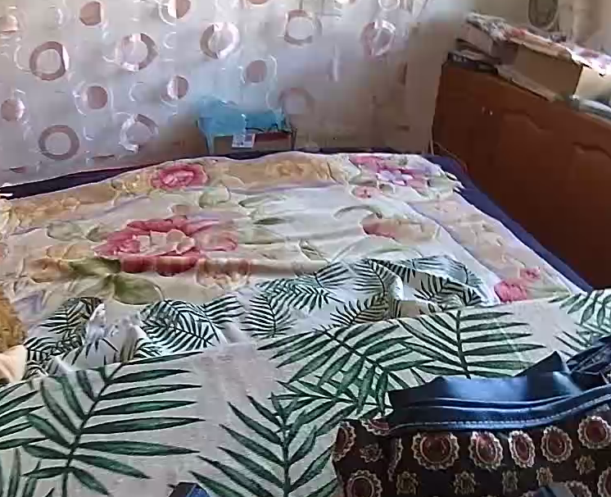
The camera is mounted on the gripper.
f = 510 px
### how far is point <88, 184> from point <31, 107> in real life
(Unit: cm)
72.6

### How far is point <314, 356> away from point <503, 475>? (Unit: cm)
12.3

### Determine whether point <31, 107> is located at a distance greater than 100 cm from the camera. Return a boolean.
True

